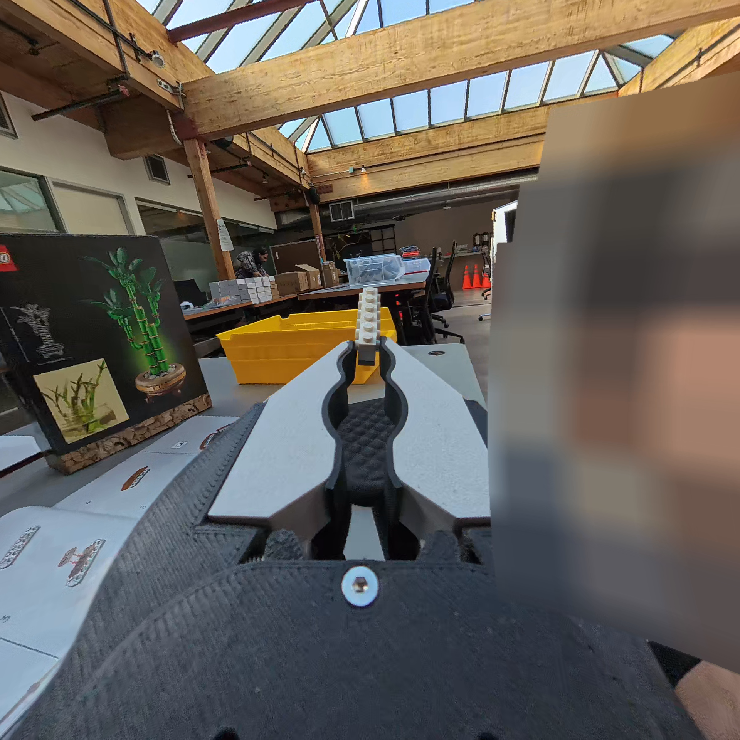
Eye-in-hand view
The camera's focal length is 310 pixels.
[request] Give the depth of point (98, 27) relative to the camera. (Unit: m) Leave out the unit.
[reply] 2.972
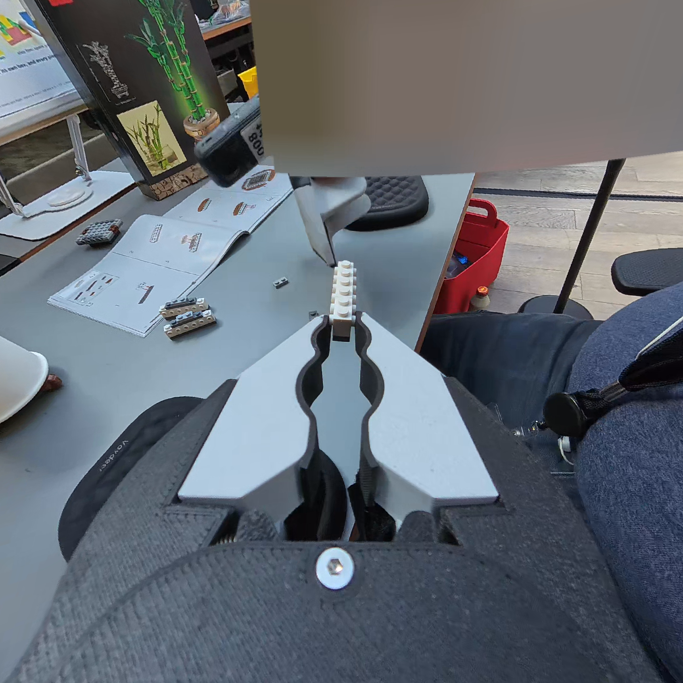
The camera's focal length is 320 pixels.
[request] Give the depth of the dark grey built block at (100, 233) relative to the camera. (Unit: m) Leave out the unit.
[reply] 0.461
